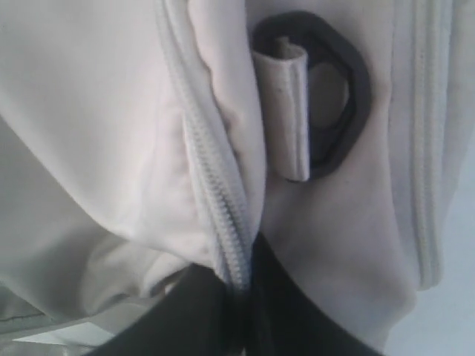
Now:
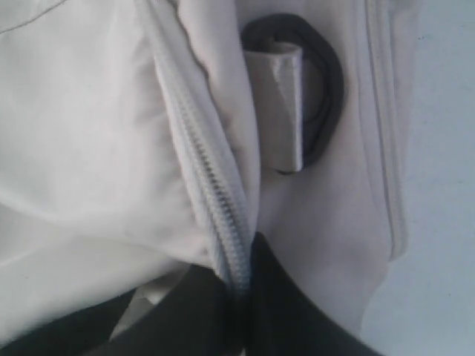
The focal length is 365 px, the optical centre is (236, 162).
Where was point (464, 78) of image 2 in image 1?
out of view
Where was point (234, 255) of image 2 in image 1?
moved
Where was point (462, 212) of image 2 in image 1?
out of view
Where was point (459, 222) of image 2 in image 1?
out of view
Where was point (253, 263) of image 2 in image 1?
on the gripper
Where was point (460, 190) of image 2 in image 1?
out of view
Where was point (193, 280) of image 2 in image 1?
on the gripper
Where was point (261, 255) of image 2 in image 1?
on the gripper
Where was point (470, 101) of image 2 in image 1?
out of view
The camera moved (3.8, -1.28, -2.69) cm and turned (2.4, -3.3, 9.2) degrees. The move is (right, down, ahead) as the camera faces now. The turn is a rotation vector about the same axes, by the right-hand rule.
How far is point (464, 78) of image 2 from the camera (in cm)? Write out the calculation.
Match in image 1: out of view, so can't triangulate
Estimated depth ≈ 27.6 cm
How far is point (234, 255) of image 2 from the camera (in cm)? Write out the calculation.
Match in image 1: it moved, so can't triangulate
Estimated depth ≈ 9.4 cm
